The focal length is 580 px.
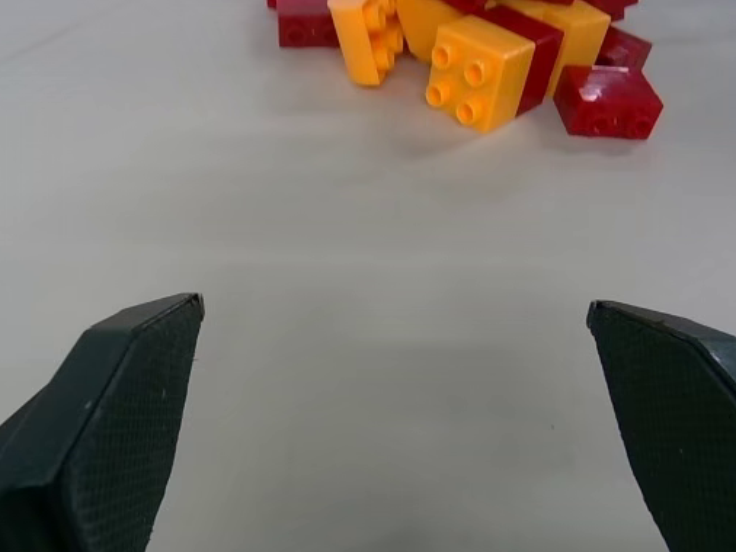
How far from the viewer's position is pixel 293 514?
106 millimetres

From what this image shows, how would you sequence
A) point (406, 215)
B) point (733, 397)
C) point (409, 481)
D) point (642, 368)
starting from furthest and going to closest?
point (406, 215)
point (409, 481)
point (642, 368)
point (733, 397)

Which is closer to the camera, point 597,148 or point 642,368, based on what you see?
point 642,368

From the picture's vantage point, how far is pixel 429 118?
0.21m

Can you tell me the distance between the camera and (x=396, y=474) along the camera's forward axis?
0.12 metres

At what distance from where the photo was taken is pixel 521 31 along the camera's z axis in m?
0.20

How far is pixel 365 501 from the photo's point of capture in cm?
11.2

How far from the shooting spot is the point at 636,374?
0.09 meters

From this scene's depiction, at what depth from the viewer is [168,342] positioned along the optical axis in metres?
0.08

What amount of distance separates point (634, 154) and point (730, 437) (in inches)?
6.29

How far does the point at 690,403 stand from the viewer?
0.07 metres

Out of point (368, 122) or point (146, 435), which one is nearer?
point (146, 435)

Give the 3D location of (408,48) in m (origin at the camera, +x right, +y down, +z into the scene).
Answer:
(0.016, -0.094, 0.238)

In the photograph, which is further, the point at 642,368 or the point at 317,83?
the point at 317,83

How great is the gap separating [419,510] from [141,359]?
6.5cm

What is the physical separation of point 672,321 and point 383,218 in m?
0.10

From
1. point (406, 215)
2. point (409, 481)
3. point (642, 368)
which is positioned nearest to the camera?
point (642, 368)

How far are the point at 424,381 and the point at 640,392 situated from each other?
0.166ft

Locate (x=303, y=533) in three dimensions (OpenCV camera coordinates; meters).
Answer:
(-0.012, 0.048, 0.104)

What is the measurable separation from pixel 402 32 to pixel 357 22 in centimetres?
2.4

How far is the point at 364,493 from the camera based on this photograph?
0.370 feet

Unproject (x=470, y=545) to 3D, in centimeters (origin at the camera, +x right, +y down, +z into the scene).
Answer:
(1.9, 5.0, 10.6)
